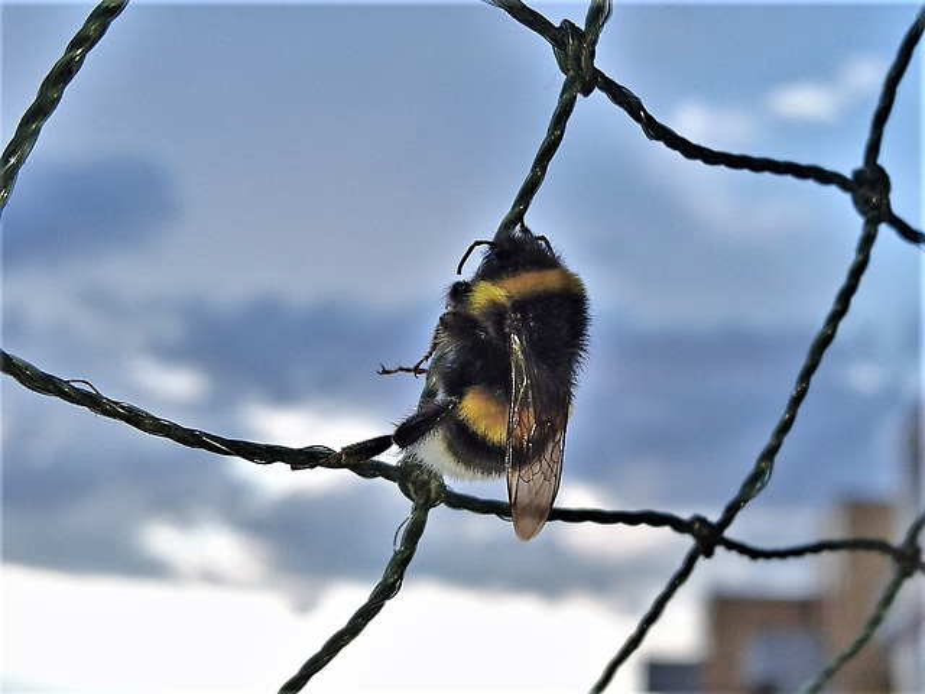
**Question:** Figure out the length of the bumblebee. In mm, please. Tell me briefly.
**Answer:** 21 mm or so.

